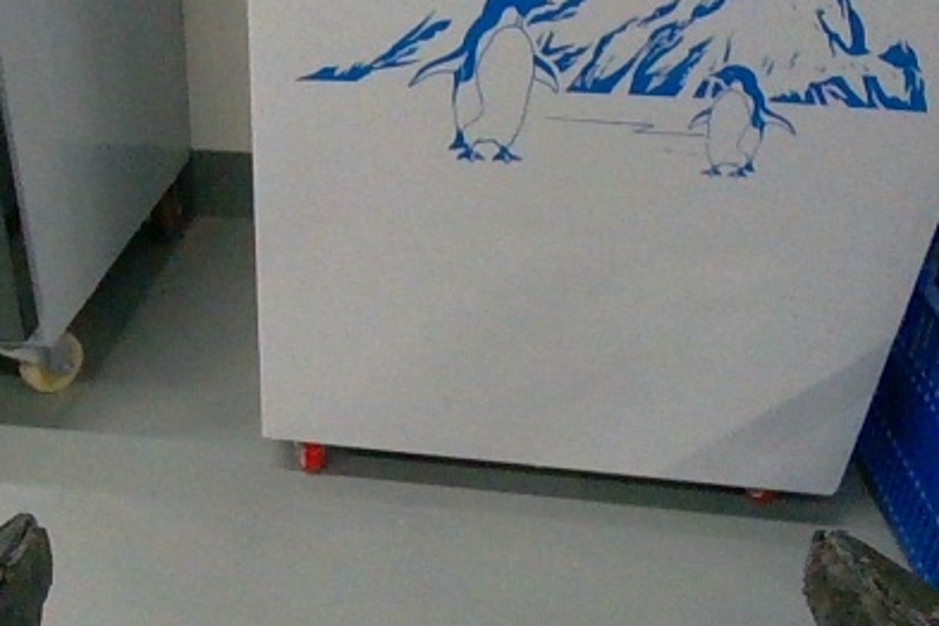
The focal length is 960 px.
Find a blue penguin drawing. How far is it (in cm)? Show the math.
Pixel: (737, 118)
Endpoints: (701, 84), (753, 156)
Size in pixels = √((753 - 701)² + (156 - 84)²) = 89 px
Real size ≈ 6.7 cm
Depth = focal length × real size / size in pixels = 960 × 6.7 / 89 = 72.3 cm
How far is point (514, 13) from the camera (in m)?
0.67
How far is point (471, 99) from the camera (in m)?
0.70
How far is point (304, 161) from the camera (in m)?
0.75
